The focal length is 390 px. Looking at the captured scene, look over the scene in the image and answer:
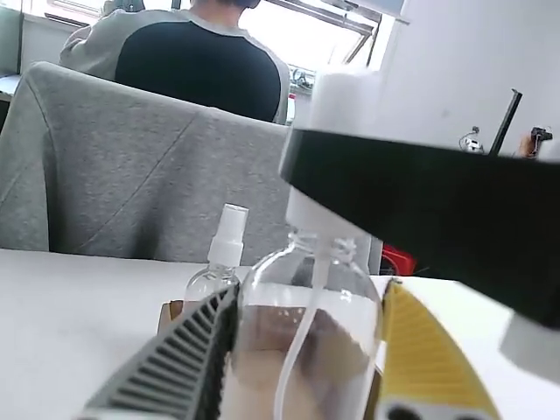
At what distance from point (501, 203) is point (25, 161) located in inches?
20.27

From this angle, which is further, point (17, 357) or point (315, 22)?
point (315, 22)

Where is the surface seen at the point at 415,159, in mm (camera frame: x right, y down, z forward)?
(27, -10, 79)

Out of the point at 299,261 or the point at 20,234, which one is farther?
the point at 20,234

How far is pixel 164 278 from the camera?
0.485 metres

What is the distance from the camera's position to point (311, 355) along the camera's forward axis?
102 mm

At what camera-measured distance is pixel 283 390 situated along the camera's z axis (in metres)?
0.103

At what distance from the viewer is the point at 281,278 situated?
0.107 meters

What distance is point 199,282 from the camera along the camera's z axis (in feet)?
0.974

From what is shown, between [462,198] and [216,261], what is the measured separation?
0.779 ft

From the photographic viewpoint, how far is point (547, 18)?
8.761 feet

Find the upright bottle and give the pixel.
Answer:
(326, 267)

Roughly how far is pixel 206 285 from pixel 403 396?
230 millimetres

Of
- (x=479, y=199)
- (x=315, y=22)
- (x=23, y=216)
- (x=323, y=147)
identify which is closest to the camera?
(x=479, y=199)

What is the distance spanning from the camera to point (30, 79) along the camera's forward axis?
0.446m

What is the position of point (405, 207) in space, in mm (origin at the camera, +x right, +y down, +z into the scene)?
(25, -1, 81)

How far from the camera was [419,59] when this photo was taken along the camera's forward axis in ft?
8.911

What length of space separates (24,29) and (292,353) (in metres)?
2.531
